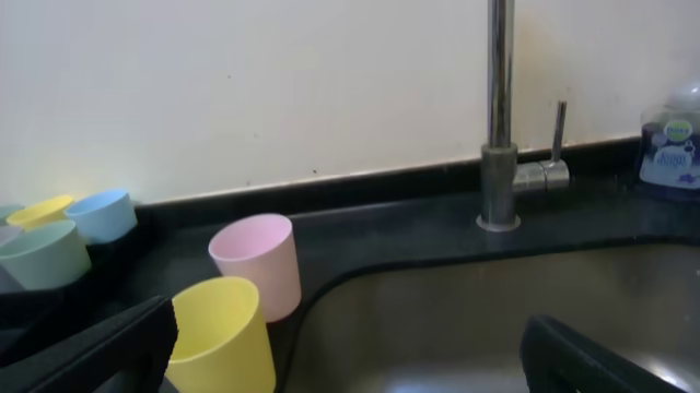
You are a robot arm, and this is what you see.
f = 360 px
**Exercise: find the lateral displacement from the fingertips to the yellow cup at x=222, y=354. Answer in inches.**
Around 3.0 inches left.

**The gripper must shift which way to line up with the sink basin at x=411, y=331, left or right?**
Going by the photo, right.

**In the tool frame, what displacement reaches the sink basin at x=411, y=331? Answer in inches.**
It's 2.6 inches right, 9.5 inches down and 8.4 inches forward.

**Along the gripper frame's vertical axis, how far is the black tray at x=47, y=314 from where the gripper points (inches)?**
The up/down move of the end effector in its own frame that lines it up with the black tray at x=47, y=314 is 7.2 inches down.

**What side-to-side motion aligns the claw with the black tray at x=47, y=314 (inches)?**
Probably 11.6 inches left.

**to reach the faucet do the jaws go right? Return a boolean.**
true

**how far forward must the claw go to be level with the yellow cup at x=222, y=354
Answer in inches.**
2.8 inches forward.

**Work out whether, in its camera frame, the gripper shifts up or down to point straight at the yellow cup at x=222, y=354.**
Camera frame says down.

